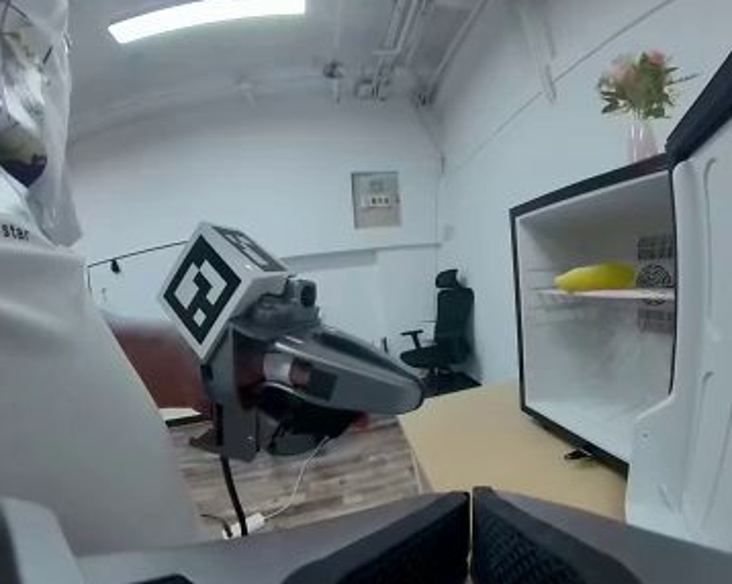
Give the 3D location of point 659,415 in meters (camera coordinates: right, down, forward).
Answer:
(0.270, 0.113, 0.188)

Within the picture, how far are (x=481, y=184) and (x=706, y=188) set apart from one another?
7.409 feet

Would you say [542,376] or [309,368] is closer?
[309,368]

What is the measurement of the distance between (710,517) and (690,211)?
272mm

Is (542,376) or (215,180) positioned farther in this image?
(215,180)

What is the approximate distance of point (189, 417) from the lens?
2923 mm

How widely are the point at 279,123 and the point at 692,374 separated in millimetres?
3459

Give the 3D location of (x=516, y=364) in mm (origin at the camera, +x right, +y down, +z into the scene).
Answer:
(1022, 497, 1917)

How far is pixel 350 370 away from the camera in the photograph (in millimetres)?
190

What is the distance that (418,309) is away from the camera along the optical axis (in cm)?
306.1

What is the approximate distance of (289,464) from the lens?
6.347 feet

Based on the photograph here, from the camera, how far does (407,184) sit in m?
3.041

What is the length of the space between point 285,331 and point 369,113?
3.327 m

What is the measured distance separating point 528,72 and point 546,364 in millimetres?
1809

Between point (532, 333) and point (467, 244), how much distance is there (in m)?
2.125

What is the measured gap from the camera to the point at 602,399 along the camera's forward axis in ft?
1.648

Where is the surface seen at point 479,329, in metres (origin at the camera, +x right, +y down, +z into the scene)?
(0.940, 0.310, 2.465)

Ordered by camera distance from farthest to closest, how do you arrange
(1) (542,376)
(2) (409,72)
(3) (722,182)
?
(2) (409,72) > (1) (542,376) > (3) (722,182)

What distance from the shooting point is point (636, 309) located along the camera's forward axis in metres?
0.462

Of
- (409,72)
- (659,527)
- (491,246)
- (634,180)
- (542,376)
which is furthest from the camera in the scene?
(409,72)

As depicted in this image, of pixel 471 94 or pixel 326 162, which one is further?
pixel 326 162

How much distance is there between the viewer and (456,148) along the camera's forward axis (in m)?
2.588

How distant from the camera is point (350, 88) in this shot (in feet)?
9.453
